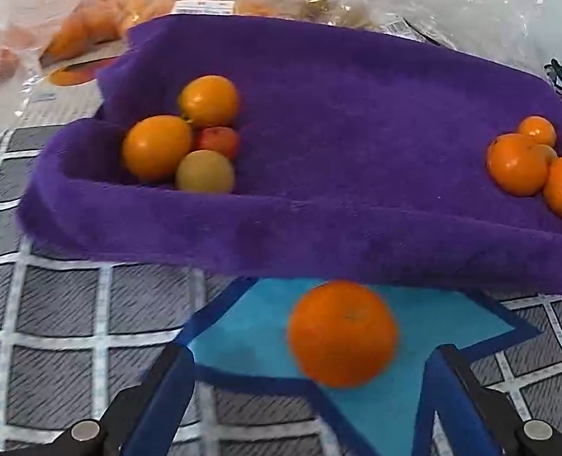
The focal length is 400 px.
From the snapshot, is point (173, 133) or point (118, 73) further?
point (118, 73)

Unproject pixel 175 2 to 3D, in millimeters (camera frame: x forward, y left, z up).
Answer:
(308, 97, 200)

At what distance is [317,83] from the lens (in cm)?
27.9

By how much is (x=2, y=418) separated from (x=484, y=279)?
0.212 m

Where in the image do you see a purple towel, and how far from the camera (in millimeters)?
[351, 132], 240 millimeters

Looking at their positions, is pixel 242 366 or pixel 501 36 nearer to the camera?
pixel 242 366

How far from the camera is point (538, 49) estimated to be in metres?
0.447

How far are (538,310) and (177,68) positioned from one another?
0.265m

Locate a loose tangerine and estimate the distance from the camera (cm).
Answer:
[343,334], 12.7 cm

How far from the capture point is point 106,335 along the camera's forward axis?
0.471 ft

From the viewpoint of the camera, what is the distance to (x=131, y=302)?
0.154 m

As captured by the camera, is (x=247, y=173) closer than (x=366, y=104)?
Yes

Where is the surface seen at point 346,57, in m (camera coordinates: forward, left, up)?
(0.289, -0.049, 0.133)

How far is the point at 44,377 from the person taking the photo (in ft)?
0.419

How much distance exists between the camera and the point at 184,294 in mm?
159

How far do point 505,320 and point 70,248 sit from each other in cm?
20.3

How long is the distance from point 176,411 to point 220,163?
0.113 meters

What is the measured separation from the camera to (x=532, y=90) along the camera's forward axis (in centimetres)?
28.4

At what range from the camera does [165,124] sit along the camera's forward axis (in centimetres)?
18.4
